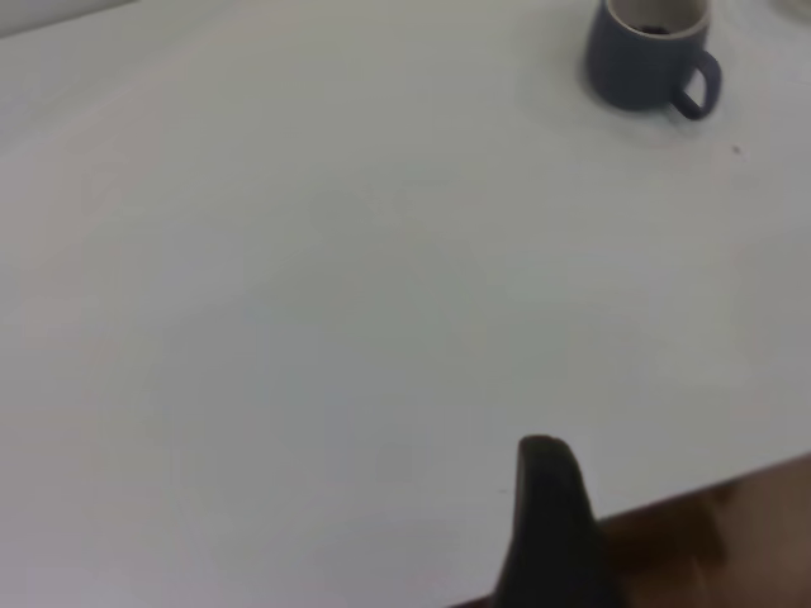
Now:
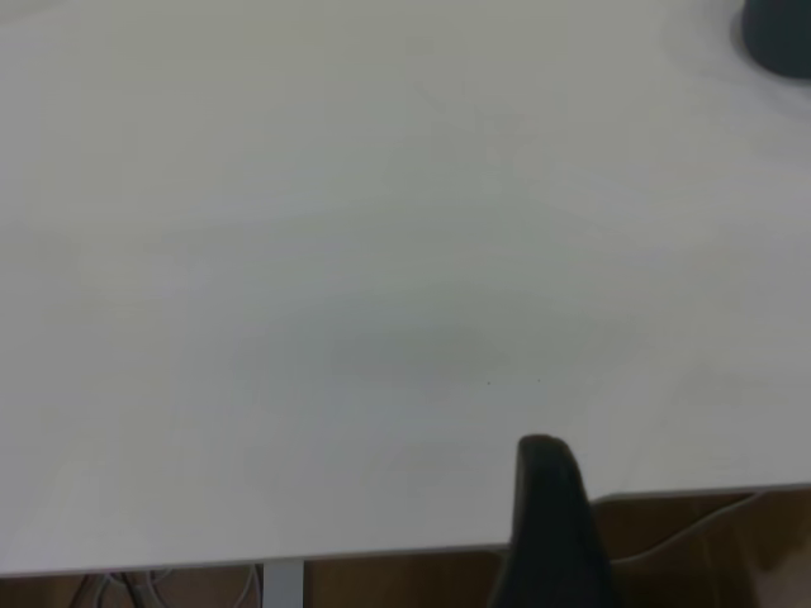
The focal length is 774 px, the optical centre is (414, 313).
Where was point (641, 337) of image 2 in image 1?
[563, 381]
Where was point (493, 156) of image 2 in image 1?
[400, 240]
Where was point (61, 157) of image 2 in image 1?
[3, 329]
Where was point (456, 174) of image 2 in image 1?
[372, 264]
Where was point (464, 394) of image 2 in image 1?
[425, 469]
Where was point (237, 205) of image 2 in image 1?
[181, 339]
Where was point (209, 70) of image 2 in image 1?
[121, 211]
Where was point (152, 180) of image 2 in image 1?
[96, 332]
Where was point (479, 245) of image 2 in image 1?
[407, 327]
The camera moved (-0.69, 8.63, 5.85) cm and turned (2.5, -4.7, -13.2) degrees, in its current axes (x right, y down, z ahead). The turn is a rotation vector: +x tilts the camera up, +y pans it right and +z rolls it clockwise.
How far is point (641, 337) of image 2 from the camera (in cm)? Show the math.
Same point in image 1: (563, 381)
Lens distortion: small
With the camera's turn undone = (563, 381) rotated by (-2.5, 4.7, 13.2) degrees = (607, 457)
Shift in y = 457 - 337 = 120 px
Pixels from centre = 457 - 313 = 144 px
Depth = (focal length · move down - pixels from centre · move ahead) / shift = (774 · 8.63 - 144 · 5.85) / 120 = (6679.62 - 842.4) / 120 = 5837.22 / 120 = 48.6 cm
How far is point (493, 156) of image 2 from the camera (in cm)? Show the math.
Same point in image 1: (400, 240)
Lens distortion: small
With the camera's turn undone = (400, 240) rotated by (-2.5, 4.7, 13.2) degrees = (476, 280)
Shift in y = 280 - 156 = 124 px
Pixels from centre = 280 - 313 = -33 px
Depth = (focal length · move down - pixels from centre · move ahead) / shift = (774 · 8.63 - (-33) · 5.85) / 124 = (6679.62 - (-193.05)) / 124 = 6872.67 / 124 = 55.4 cm
